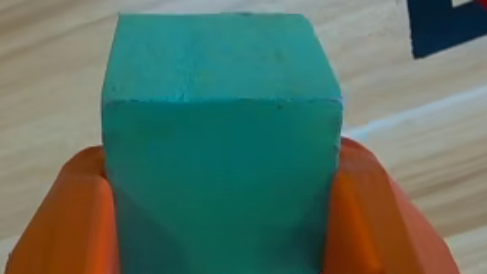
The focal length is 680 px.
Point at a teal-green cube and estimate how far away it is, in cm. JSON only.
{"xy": [222, 105], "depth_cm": 11.3}
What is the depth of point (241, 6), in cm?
29.6
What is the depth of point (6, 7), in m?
0.29
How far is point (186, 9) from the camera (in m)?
0.29
